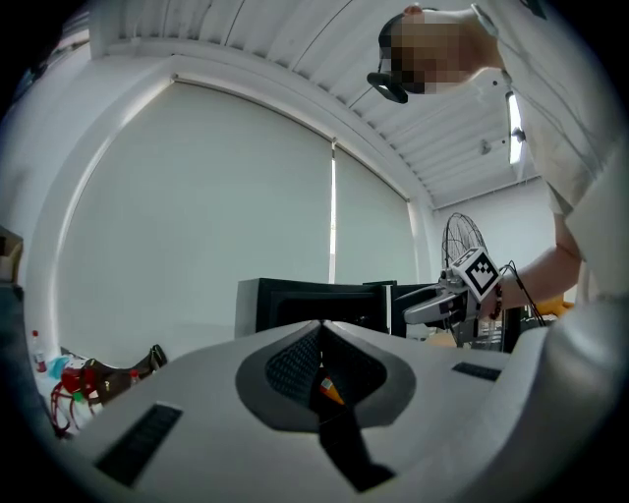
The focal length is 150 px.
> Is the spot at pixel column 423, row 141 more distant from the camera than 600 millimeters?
Yes.
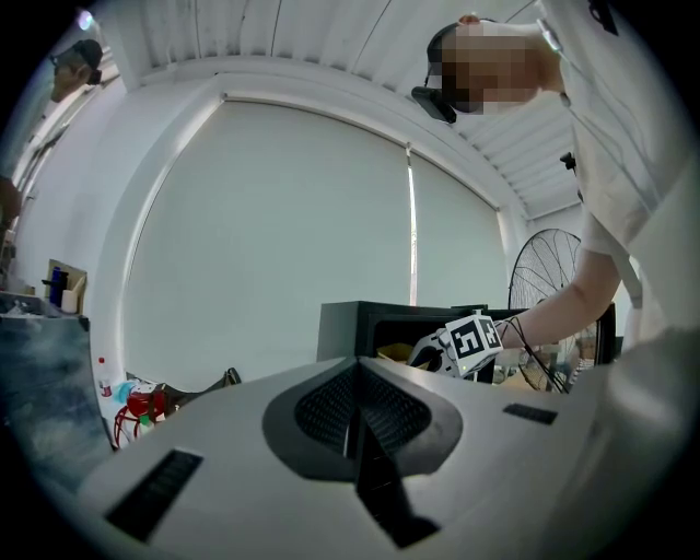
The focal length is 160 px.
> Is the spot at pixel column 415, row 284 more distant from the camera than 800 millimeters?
Yes.
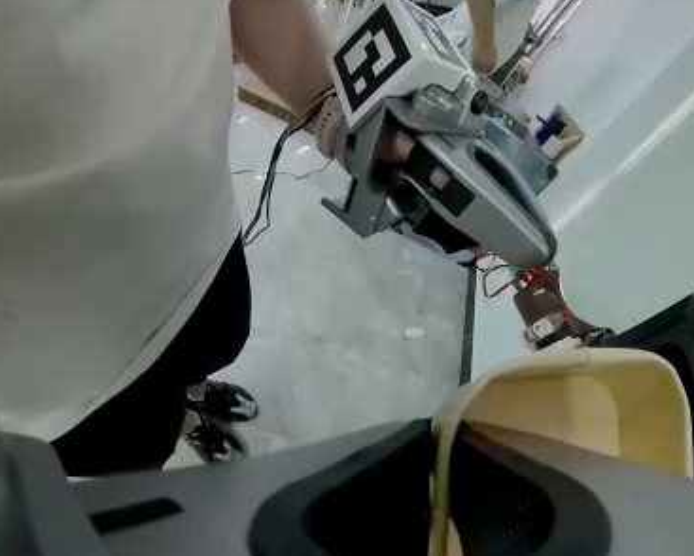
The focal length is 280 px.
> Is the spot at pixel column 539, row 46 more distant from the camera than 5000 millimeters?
No.
